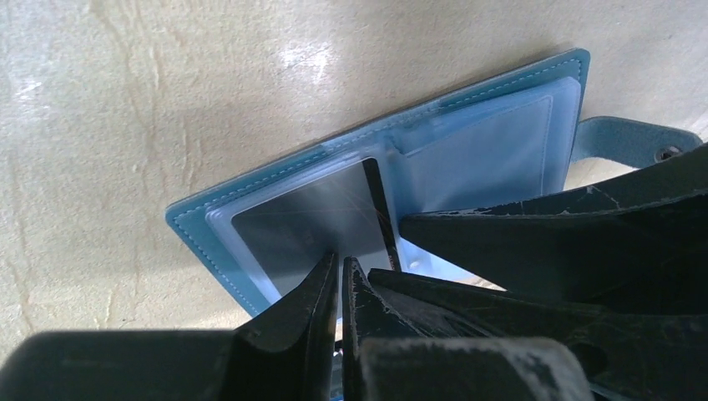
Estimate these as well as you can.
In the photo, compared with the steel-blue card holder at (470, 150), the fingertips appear lower.
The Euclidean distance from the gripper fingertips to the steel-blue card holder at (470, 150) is 6.9 cm.
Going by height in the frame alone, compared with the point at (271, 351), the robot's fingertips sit higher.
